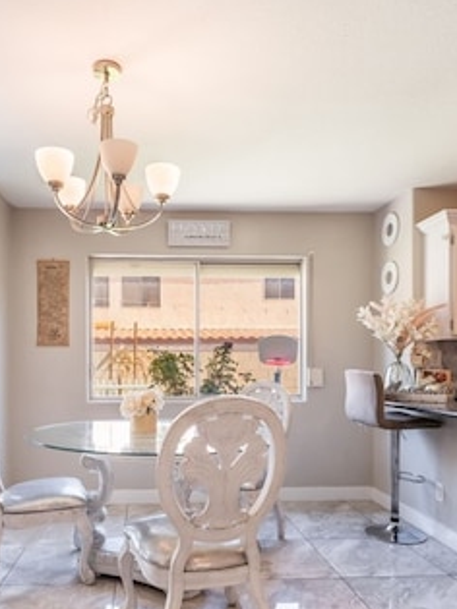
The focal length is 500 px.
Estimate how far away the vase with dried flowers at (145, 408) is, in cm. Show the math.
Opposite edges: (145, 387), (145, 436)
True size ≈ 28.4 cm
Size in the image = 436 - 387 = 49 px
Depth = focal length * true size / size in the image = 500 * 28.4 / 49 = 289.8 cm
